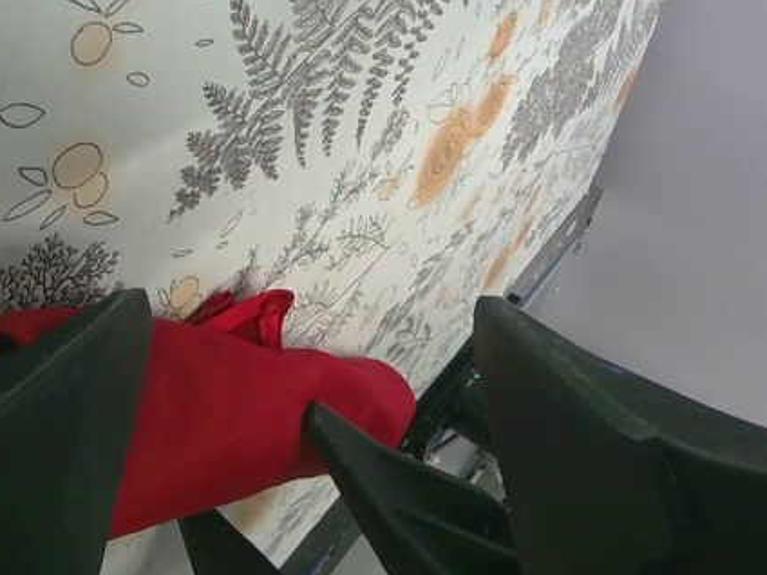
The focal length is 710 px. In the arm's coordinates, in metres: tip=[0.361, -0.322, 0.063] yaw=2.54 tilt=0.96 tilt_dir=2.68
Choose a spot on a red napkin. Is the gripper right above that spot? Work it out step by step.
Red napkin: at (217, 440)
Where the gripper would land: (165, 227)
Gap right in the image ≈ -0.015 m (as if seen from straight overhead; perspective puts the point's pixel right of the landing spot)
Gap up in the image ≈ -0.055 m
Image right, in the arm's axes = (cos(yaw), sin(yaw)) = (cos(2.54), sin(2.54)) = (-0.824, 0.566)
Image up, in the arm's axes = (-sin(yaw), cos(yaw)) = (-0.566, -0.824)
Move = gap right × image right + gap up × image up = -0.015 × (-0.824, 0.566) + (-0.055) × (-0.566, -0.824) = (0.043, 0.037) m
Goal = tip + move = (0.361, -0.322) + (0.043, 0.037) = (0.404, -0.285) m
Length of the move = √(0.043² + 0.037²) = 0.057 m
Lined up (within 0.02 m)? 0.057 ≥ 0.02, so no
